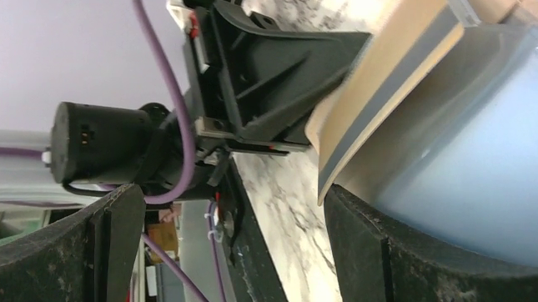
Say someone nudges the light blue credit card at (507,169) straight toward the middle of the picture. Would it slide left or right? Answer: Left.
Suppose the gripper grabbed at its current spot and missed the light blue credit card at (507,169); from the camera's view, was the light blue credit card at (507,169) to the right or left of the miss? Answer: Right.
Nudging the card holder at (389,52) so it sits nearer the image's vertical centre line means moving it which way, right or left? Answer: Left.
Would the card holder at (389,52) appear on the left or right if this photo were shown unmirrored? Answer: Right.
